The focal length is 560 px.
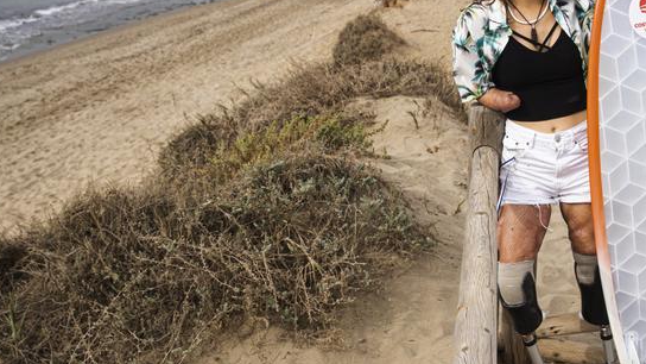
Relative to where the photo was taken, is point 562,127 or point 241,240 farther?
point 241,240

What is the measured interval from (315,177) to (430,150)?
213 cm

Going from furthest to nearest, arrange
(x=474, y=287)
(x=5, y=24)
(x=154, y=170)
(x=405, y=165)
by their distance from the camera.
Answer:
(x=5, y=24)
(x=154, y=170)
(x=405, y=165)
(x=474, y=287)

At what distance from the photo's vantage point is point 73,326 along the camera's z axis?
3.03 m

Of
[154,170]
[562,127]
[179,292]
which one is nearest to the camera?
[562,127]

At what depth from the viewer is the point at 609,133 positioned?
2206mm

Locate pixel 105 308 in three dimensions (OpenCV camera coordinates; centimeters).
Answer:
(-109, 63, 301)

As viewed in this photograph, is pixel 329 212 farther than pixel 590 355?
Yes

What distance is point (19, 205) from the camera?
25.7ft

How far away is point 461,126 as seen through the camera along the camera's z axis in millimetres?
6198

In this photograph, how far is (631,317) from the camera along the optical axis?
2.27 metres

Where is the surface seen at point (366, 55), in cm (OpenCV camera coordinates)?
(78, -225, 984)

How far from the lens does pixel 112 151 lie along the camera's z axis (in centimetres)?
915

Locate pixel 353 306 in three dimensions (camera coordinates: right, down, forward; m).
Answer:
(0.17, 0.68, 3.14)

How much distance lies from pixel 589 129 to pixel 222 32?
16294 mm

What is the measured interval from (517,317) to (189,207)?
1.99 metres

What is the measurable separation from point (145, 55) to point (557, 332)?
49.0 feet

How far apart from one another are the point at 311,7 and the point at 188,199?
55.2 ft

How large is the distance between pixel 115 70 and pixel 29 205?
7.37m

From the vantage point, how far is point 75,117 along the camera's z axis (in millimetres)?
11242

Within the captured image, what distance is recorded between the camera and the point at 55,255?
10.6 feet

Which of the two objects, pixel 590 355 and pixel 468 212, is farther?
pixel 590 355

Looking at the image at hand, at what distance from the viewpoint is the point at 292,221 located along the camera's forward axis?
3262 mm
